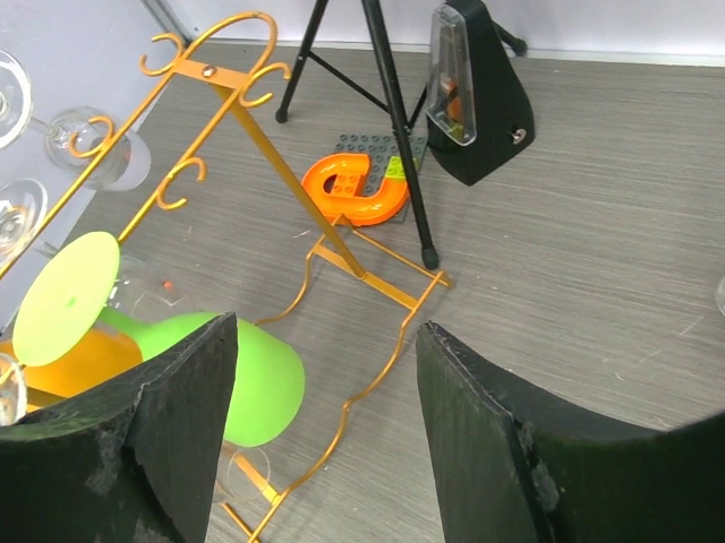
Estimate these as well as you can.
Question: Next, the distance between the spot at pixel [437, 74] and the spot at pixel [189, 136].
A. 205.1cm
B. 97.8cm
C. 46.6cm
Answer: C

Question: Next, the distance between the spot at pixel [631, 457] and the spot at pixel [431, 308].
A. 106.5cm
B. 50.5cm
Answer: B

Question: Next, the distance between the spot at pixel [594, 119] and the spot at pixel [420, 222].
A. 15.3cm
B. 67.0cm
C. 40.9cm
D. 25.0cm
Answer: D

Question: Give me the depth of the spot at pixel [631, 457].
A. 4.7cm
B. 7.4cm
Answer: A

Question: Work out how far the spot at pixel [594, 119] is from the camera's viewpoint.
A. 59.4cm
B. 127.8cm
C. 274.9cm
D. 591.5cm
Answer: A

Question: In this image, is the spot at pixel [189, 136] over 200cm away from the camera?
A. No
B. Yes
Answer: A

